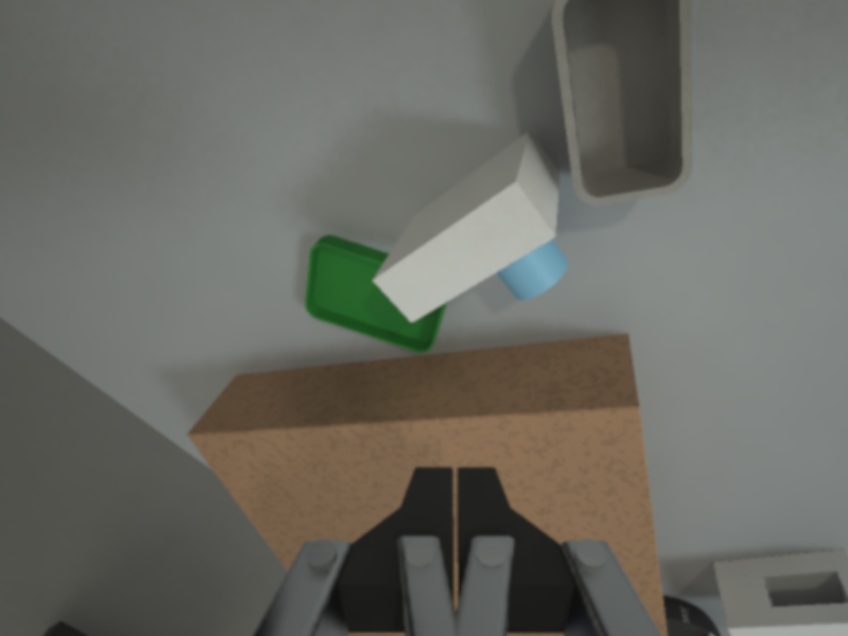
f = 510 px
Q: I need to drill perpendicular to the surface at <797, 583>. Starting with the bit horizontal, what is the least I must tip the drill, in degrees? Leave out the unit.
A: 89
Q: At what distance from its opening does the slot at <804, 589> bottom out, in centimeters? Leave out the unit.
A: 3
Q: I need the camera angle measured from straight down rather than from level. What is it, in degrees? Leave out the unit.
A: 37
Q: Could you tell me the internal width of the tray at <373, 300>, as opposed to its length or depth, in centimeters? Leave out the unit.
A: 5
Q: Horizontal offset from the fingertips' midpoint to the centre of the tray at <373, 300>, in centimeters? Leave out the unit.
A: 9
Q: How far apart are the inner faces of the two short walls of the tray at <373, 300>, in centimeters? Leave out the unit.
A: 7
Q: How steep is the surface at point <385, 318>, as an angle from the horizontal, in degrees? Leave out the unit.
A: 0
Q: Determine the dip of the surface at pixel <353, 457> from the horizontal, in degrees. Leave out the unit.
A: 0
